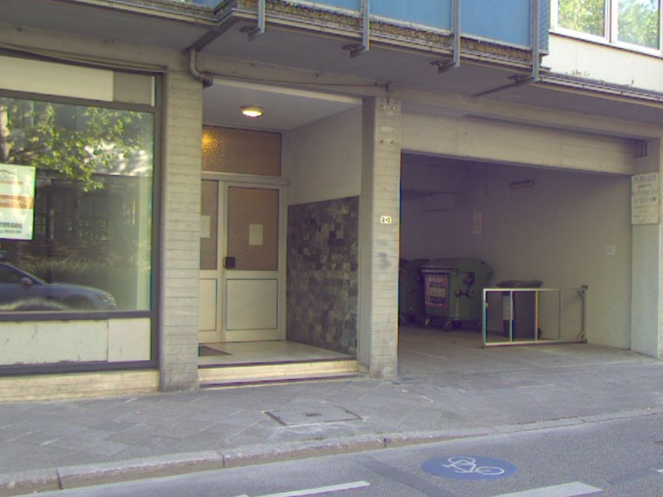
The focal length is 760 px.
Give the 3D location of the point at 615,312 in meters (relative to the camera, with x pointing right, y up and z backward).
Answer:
(4.83, -1.03, -12.73)

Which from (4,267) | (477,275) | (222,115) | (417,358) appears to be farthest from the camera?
(4,267)

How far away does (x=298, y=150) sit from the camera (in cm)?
1121

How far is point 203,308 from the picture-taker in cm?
1104

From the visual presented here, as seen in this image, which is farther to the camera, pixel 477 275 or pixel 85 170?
pixel 477 275

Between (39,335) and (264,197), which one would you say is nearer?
(39,335)

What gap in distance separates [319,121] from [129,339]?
4166 millimetres

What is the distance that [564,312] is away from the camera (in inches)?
543

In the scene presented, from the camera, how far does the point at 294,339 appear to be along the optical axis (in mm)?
11270

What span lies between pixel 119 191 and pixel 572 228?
8.12m

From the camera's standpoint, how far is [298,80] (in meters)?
9.04

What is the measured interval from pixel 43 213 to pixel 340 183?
9530mm

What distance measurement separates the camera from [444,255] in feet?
51.0

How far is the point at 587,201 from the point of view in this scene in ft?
43.7

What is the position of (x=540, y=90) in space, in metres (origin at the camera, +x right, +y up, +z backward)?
(2.75, 2.01, -9.95)

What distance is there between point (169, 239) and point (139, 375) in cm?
143

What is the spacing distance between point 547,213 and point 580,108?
11.4 ft

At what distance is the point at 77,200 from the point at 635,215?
8.99 metres

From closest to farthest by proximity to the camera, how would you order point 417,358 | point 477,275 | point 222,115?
1. point 417,358
2. point 222,115
3. point 477,275

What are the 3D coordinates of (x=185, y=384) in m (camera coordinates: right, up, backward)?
(-1.57, -1.41, -8.30)

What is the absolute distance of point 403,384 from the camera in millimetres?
8660

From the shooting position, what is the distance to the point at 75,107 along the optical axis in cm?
849

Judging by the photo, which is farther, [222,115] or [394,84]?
[222,115]
